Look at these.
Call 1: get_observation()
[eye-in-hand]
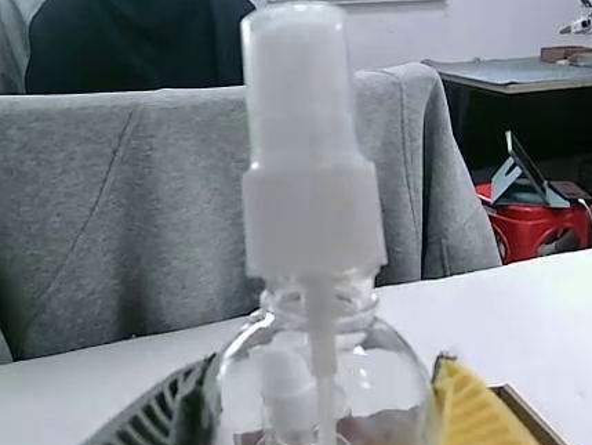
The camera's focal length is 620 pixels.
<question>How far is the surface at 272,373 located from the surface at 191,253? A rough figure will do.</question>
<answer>roughly 39 centimeters</answer>
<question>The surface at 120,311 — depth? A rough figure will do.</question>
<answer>roughly 49 centimeters</answer>
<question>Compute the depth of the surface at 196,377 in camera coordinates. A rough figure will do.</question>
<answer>roughly 11 centimeters</answer>
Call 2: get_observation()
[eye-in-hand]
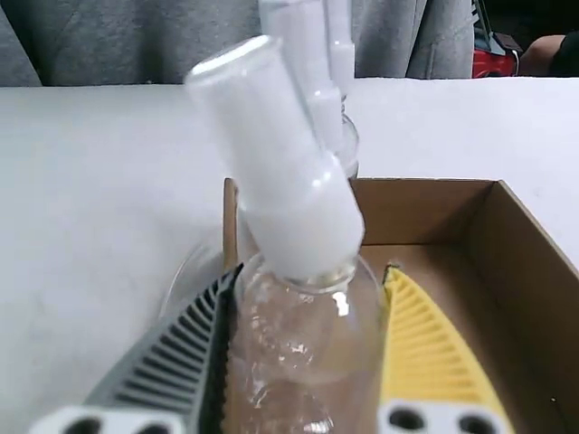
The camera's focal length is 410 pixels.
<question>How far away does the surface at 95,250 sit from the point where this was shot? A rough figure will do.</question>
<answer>roughly 26 centimeters</answer>
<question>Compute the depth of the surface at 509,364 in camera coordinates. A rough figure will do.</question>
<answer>roughly 22 centimeters</answer>
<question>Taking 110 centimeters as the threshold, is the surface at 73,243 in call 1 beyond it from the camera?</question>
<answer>no</answer>
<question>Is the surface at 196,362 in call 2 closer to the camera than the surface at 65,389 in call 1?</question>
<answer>yes</answer>
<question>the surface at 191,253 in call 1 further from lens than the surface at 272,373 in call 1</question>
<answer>yes</answer>
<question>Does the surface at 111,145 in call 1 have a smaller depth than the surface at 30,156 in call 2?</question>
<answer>no</answer>
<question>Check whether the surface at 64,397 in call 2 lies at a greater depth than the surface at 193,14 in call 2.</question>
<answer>no</answer>
